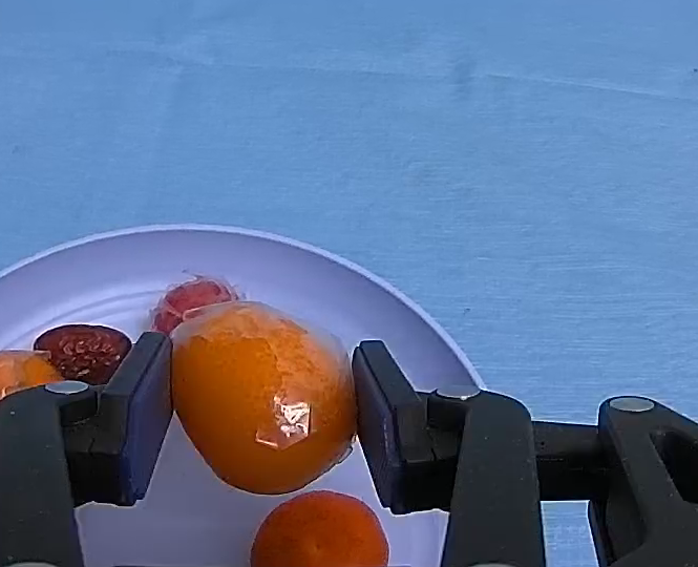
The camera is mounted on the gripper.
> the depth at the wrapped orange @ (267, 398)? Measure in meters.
Looks like 0.132m.
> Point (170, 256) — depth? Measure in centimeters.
Approximately 27.4cm.
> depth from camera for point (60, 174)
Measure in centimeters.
32.1cm.
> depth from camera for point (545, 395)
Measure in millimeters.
The camera is 270mm from point (545, 395).
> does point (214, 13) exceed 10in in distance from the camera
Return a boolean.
true
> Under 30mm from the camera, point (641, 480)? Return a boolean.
false
